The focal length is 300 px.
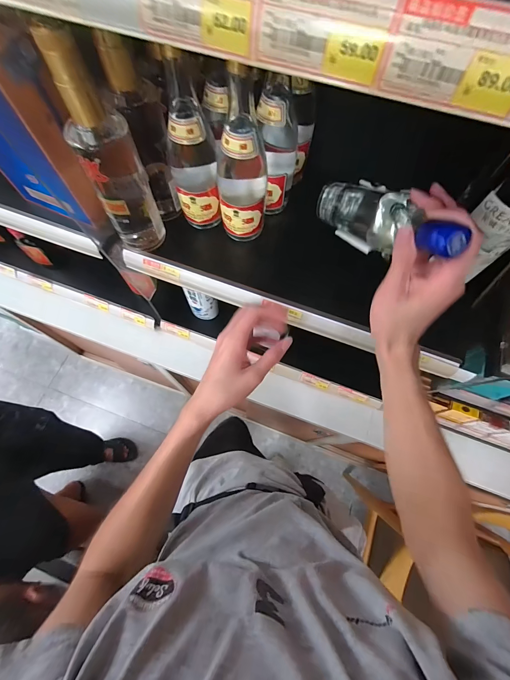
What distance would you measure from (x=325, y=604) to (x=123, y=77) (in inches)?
22.64

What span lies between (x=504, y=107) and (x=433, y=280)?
0.137 metres

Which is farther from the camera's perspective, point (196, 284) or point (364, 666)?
point (196, 284)

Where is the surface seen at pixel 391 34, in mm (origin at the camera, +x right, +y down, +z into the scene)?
(69, -154, 151)

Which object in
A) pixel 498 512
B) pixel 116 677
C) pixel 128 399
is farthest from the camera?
pixel 128 399

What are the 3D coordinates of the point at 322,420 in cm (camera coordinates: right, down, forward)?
(15.9, 19.0, 70.9)

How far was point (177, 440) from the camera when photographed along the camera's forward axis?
347mm

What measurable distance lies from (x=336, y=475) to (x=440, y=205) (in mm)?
1356

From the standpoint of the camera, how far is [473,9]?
0.138 metres

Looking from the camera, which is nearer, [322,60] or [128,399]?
[322,60]

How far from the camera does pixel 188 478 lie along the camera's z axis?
1.910 ft

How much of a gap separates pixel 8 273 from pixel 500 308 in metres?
1.079

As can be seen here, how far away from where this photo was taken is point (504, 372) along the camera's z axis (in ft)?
1.287

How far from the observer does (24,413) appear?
0.867m

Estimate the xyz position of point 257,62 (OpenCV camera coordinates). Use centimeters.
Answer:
(0.1, -16.4, 17.6)

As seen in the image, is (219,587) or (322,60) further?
(219,587)

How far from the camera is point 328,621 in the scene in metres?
0.240

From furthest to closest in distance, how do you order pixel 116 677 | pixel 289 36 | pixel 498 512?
1. pixel 498 512
2. pixel 116 677
3. pixel 289 36

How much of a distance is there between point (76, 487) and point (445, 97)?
5.333ft

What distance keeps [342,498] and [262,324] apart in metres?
1.264

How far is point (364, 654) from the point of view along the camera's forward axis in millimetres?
209

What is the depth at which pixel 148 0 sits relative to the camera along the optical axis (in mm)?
171

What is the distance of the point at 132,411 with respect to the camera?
147.3 cm
